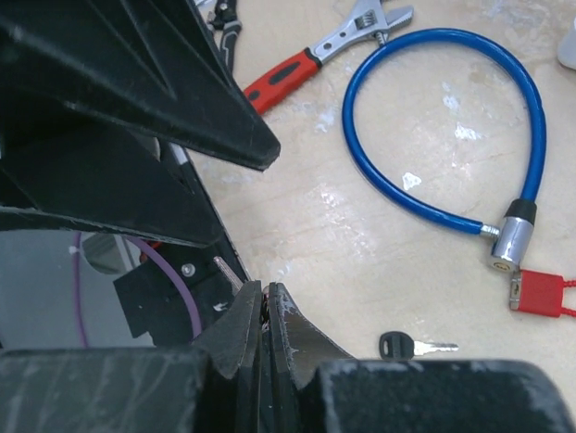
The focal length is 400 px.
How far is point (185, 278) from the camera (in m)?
0.398
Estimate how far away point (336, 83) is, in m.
0.431
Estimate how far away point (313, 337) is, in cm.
9.1
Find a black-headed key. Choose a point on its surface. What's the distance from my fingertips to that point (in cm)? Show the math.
Where the fingertips would meet: pixel (266, 295), depth ≈ 14.8 cm
Black-headed key: pixel (398, 348), depth ≈ 33.6 cm
Forward = object depth - fingertip depth = 33.6 - 14.8 = 18.8 cm
Right of the fingertips ≈ 10.8 cm
Down from the fingertips ≈ 7.7 cm
Total distance = √(forward² + right² + down²) = √(18.8² + 10.8² + 7.7²) = 23.0 cm
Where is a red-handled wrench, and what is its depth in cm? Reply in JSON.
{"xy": [369, 24], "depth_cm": 42.6}
